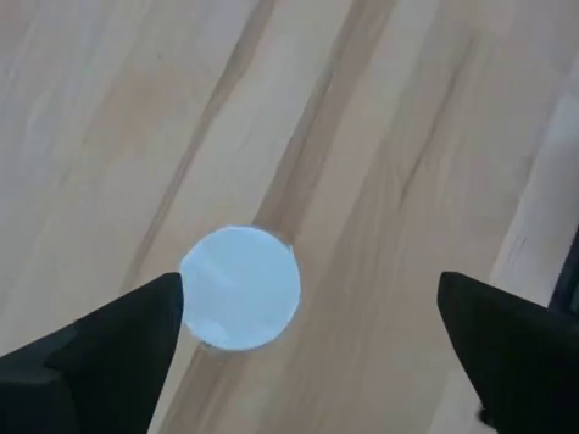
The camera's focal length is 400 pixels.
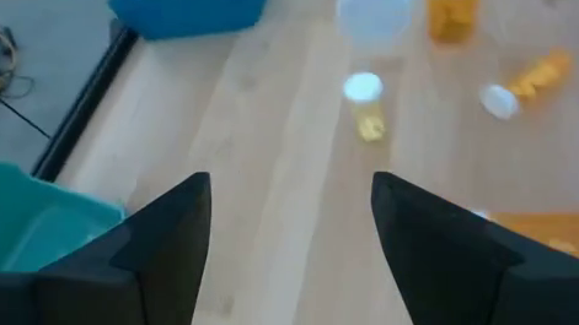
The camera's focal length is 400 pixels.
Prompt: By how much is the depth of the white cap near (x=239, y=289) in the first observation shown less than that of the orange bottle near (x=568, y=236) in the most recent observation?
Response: 9.6 cm

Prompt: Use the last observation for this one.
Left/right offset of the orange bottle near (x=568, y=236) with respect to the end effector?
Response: right by 17.8 cm

